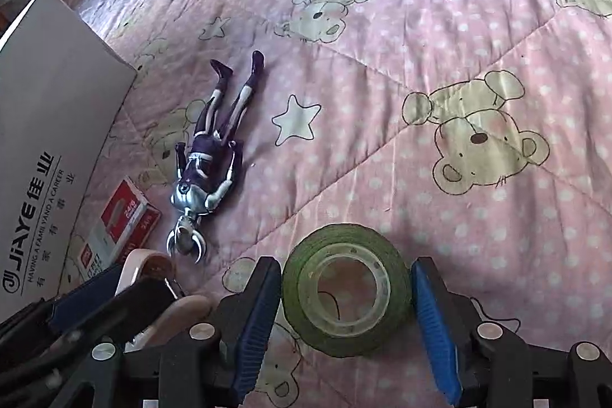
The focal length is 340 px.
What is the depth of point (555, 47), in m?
0.139
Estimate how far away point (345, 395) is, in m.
0.110
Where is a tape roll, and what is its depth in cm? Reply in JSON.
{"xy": [331, 336], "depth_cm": 10.9}
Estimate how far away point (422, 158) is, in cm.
13.9
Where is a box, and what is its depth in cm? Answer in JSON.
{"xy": [60, 90], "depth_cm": 18.1}
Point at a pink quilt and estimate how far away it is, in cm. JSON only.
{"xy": [483, 85], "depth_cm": 14.4}
